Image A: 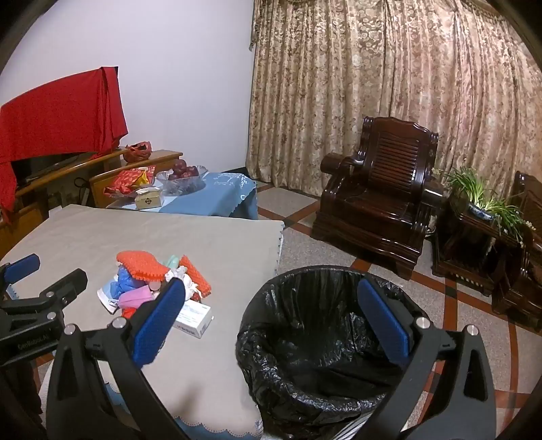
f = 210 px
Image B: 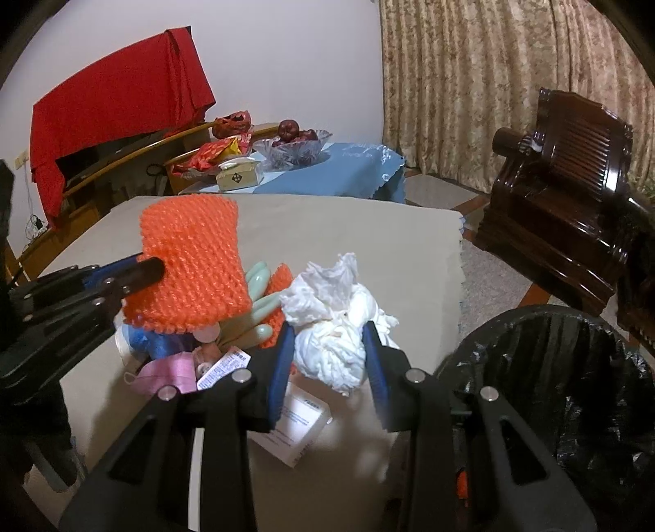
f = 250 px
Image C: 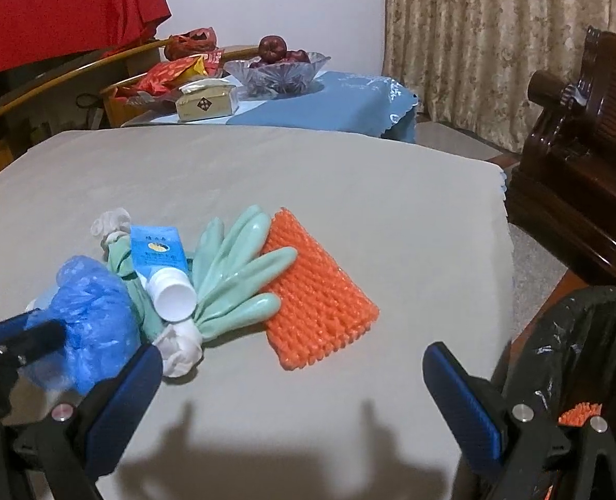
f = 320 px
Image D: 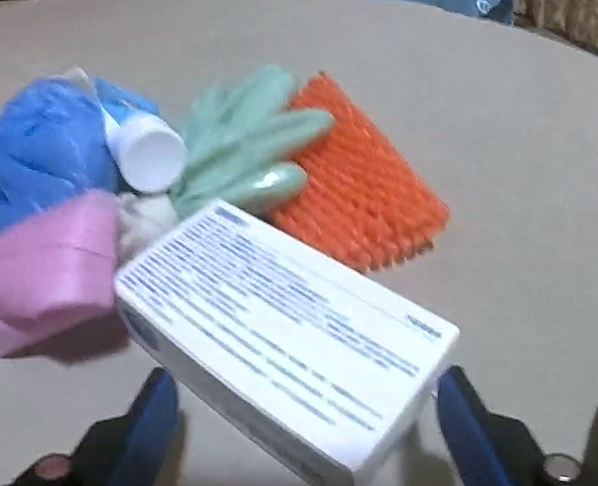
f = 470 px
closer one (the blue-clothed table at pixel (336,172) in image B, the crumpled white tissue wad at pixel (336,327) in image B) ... The crumpled white tissue wad
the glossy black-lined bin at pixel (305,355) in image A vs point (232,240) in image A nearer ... The glossy black-lined bin at pixel (305,355) in image A
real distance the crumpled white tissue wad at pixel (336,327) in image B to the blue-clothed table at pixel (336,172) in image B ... 0.62 metres
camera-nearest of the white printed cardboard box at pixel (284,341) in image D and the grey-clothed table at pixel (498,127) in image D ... The white printed cardboard box
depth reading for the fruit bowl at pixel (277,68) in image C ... 0.62 metres
